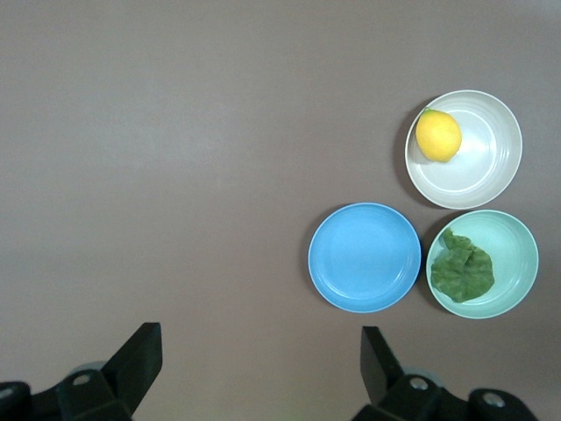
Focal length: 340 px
To push the lemon aside, should the gripper travel along the right or left part of the frame?
Right
Would the blue plate at (365, 249) overhang the gripper more than the lemon does?
Yes
With columns numbered from the left edge, is the column shift that would bring the lemon to the centre negative or positive?
Negative
Should the robot plan a wider path for the lemon than for the blue plate at (365, 249)?
No
